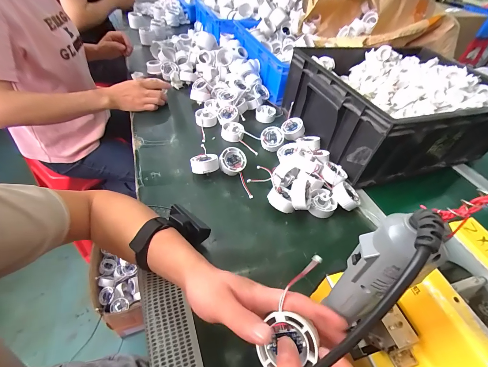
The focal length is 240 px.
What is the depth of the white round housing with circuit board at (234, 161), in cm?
51.8
